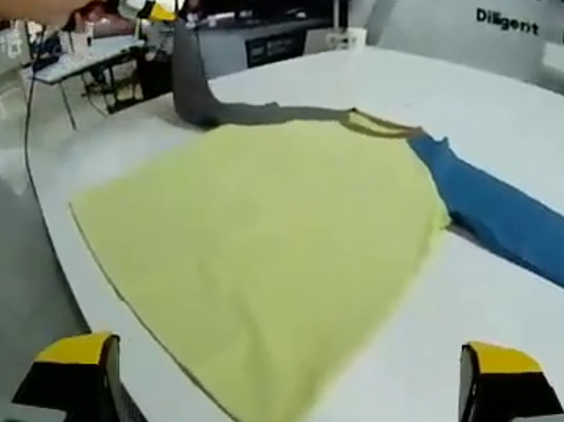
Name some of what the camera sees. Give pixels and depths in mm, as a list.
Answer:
- long-sleeved shirt [269,231]: 300 mm

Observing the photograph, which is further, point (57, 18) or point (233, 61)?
point (233, 61)

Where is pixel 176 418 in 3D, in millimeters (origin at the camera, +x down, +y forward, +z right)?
(126, 165, -62)

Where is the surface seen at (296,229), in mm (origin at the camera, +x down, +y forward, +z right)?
(17, 299, 13)

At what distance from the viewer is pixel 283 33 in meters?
2.27

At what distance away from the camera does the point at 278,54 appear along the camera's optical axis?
2347mm

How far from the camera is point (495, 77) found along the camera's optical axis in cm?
79.9

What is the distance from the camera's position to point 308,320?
221 millimetres

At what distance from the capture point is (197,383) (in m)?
0.19

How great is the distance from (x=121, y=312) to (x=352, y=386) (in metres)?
0.18

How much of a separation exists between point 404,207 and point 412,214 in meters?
0.01

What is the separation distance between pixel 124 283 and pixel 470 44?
9.225 feet

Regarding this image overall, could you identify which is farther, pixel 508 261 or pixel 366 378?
pixel 508 261

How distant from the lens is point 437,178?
1.152 ft

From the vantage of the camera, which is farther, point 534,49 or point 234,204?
point 534,49

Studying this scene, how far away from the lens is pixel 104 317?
0.740 ft

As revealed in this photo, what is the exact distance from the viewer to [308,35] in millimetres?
2359

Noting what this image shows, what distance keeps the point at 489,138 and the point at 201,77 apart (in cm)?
48.8
